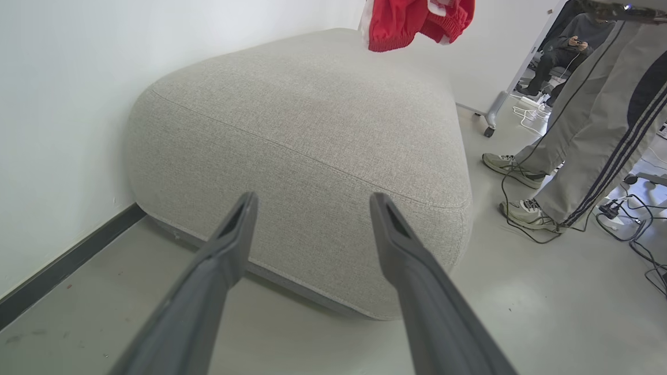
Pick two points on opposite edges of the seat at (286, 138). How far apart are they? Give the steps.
Physical span ≈ 51.3 cm
Endpoints: (158, 79), (472, 225)
Span in pixels = √((472 - 158)² + (225 - 79)²) = 346 px
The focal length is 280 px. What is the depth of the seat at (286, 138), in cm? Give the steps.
Distance = focal length × physical span / span in pixels = 280 × 51.3 / 346 = 41.5 cm
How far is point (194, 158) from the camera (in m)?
0.394
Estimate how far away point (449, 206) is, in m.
0.373
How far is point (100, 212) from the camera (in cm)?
49.2
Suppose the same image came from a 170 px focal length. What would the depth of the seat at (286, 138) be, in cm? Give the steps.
Distance = focal length × physical span / span in pixels = 170 × 51.3 / 346 = 25.2 cm
